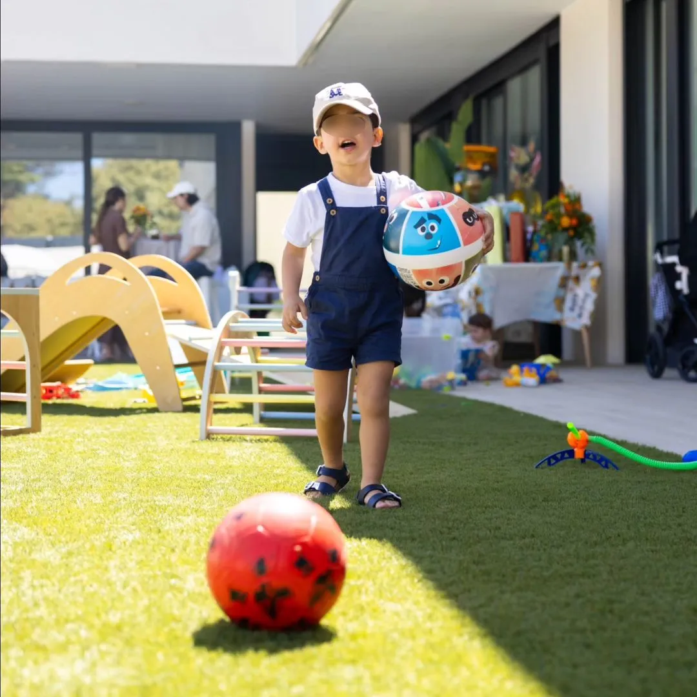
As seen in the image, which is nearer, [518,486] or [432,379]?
[518,486]

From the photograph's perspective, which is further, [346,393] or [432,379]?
[432,379]

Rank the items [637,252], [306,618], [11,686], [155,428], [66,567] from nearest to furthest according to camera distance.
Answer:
[11,686]
[306,618]
[66,567]
[155,428]
[637,252]

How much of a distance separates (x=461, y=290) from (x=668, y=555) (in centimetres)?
563

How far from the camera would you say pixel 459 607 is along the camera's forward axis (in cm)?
187

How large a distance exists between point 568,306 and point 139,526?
19.9 ft

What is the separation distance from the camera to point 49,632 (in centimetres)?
169

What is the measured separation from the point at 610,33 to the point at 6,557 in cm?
722

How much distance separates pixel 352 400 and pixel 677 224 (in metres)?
4.40

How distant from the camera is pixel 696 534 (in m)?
2.49

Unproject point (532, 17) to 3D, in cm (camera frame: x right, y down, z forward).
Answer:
(154, -277, 909)

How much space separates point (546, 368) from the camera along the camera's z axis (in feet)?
23.1

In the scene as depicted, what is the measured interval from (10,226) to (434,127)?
5505 mm

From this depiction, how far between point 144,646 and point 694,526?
4.88ft

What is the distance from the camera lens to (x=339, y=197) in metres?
3.01

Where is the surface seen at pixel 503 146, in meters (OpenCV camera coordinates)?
(1.53, -2.00, 10.73)

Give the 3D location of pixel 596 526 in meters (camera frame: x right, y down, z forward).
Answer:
(0.59, 0.42, 2.58)

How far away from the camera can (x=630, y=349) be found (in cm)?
854

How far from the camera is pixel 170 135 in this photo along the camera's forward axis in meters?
14.1

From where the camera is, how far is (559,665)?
1.58m

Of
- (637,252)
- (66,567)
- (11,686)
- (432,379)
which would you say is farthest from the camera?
(637,252)

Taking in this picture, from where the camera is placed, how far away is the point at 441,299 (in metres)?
7.80

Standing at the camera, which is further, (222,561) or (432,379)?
(432,379)
